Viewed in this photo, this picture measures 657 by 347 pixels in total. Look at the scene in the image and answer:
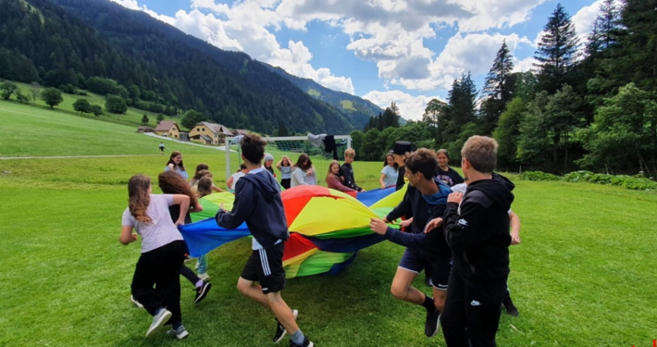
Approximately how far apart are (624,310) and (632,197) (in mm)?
10692

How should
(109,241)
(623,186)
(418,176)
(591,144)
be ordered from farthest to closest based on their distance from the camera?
(591,144) → (623,186) → (109,241) → (418,176)

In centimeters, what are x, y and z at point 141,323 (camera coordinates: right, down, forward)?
(-214, 171, 340)

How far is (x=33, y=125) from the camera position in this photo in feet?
118

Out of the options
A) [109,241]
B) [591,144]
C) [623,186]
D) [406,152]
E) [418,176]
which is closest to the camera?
[418,176]

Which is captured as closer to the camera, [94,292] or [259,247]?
[259,247]

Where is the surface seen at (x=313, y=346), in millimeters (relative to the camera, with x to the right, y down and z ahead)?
(-146, 1652, 2842)

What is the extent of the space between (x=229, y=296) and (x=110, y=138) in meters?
43.9

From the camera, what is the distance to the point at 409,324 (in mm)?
3352

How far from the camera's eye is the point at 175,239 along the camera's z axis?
303cm

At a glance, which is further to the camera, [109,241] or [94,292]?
[109,241]

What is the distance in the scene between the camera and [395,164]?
23.4ft

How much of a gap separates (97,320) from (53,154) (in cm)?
2881

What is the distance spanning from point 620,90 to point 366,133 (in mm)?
59698

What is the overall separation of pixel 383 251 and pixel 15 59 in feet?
379

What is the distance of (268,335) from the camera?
3.15 meters

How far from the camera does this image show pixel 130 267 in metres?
5.00

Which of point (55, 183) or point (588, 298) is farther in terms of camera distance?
point (55, 183)

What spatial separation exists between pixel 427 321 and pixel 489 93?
153 feet

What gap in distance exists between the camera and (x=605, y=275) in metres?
4.64

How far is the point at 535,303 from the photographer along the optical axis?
12.6 ft

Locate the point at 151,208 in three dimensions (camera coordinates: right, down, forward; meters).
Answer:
(-1.78, 0.35, 2.98)

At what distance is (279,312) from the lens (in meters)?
2.75
